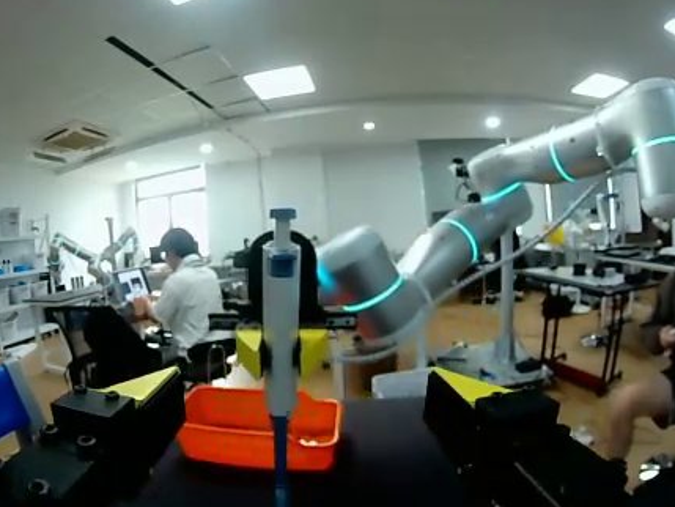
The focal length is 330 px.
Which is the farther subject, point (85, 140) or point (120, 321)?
point (85, 140)

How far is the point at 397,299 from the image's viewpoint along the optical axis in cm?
47.4

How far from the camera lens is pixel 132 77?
7.076 feet

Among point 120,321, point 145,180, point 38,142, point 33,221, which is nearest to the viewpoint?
point 120,321

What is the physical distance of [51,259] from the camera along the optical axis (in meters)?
2.012

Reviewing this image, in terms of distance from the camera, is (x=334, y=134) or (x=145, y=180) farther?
(x=145, y=180)

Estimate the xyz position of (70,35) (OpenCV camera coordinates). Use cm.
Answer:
(-169.8, -145.1, 129.0)

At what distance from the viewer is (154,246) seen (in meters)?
5.156

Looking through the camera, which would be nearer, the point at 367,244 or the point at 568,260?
the point at 367,244

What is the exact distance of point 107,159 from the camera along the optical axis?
3782 mm

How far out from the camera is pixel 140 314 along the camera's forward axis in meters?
1.701

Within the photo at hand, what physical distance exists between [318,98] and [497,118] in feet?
8.400

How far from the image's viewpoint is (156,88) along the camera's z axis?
2.489 meters

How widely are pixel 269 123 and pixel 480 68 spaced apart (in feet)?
8.264

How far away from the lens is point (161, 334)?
2.472 m

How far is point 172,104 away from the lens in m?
2.921

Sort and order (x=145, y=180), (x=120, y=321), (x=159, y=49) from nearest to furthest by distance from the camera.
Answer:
(x=120, y=321) < (x=159, y=49) < (x=145, y=180)

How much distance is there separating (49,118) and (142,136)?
142.5cm

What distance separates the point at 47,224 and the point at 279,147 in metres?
3.712

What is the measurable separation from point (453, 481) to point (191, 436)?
427 mm

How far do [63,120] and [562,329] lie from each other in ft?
18.687

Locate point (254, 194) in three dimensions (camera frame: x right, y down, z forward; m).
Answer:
(-1.312, -0.939, 5.132)

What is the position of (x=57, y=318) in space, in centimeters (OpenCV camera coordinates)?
(-117.0, 28.5, 102.5)
